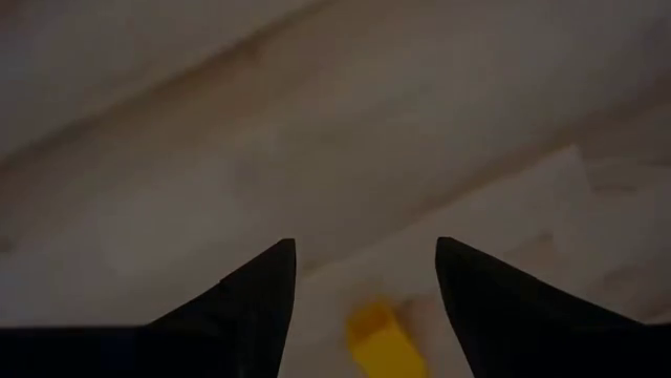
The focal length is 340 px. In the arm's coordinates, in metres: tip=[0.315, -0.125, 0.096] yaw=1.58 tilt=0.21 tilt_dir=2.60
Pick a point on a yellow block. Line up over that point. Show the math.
Yellow block: at (383, 341)
Spot straight below the gripper: (337, 195)
Error right in the picture: about 0.023 m
Error up in the picture: about -0.080 m
Picture right, in the arm's axes = (cos(yaw), sin(yaw)) = (cos(1.58), sin(1.58)) = (-0.009, 1.000)
Picture up, in the arm's axes = (-sin(yaw), cos(yaw)) = (-1.000, -0.009)
Move = error right * picture right + error up * picture up = 0.023 * (-0.009, 1.000) + (-0.080) * (-1.000, -0.009) = (0.080, 0.024) m
Target = tip + move = (0.315, -0.125) + (0.080, 0.024) = (0.395, -0.101) m
Distance to move = sqrt(0.080^2 + 0.024^2) = 0.084 m
Lined up to begin with (within 0.02 m)? 0.084 >= 0.02, so no
